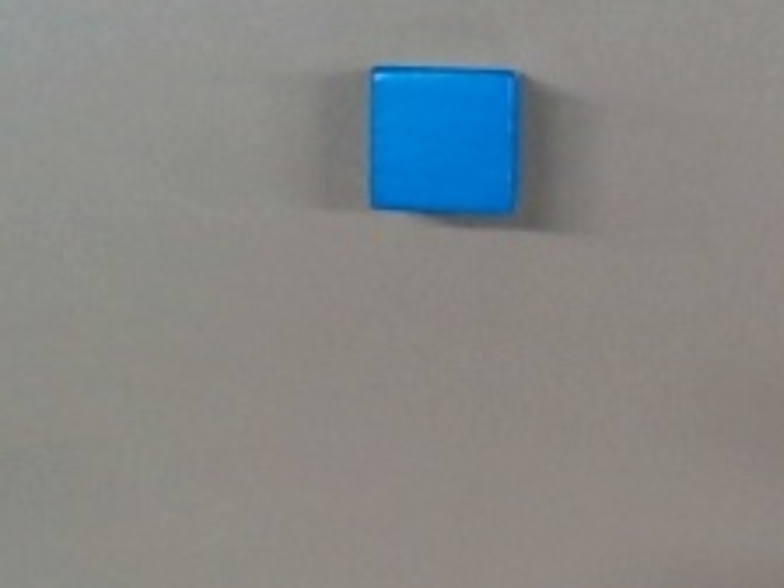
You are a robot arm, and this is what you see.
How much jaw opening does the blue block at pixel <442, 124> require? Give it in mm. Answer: 52 millimeters
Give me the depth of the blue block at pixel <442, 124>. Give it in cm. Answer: 46.4 centimeters
